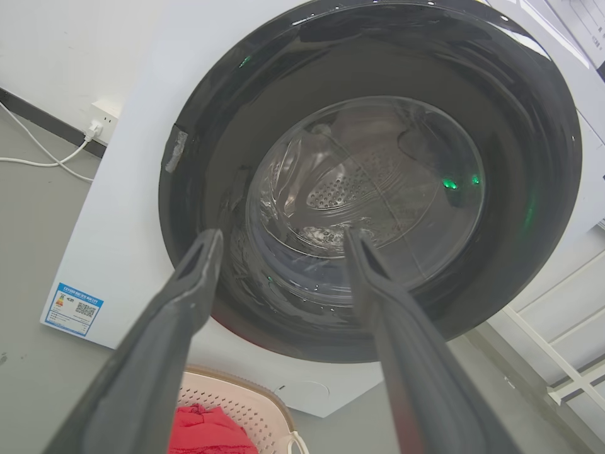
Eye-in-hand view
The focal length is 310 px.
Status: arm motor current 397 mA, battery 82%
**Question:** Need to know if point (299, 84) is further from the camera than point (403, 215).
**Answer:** Nope

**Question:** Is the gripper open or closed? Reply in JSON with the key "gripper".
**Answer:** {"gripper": "open"}

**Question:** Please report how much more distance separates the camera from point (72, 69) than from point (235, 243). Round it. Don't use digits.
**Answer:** Forty centimetres

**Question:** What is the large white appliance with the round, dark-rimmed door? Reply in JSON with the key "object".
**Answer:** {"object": "washing machine"}

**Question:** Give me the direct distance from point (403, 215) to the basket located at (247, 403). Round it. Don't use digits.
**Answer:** Forty-one centimetres

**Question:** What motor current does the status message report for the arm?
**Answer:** The arm motor current is 397 mA.

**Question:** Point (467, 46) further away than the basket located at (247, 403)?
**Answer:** Nope

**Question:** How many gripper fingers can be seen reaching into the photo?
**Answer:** Two fingers

